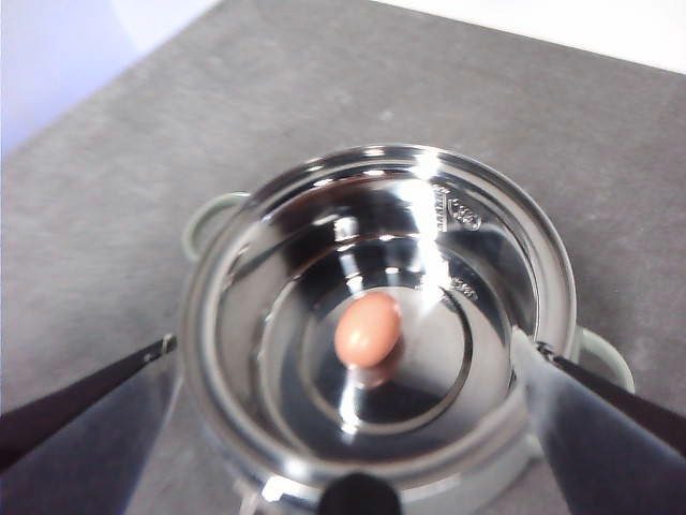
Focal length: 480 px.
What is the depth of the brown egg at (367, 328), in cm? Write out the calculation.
True span ≈ 5.2 cm
Endpoints: (364, 367), (370, 293)
Apparent span = √((370 - 364)² + (367 - 293)²) = 74 px
Distance = focal length × true span / apparent span = 480 × 5.2 / 74 = 33.7 cm
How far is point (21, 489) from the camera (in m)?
0.07
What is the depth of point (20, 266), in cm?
54.3
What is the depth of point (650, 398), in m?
0.36
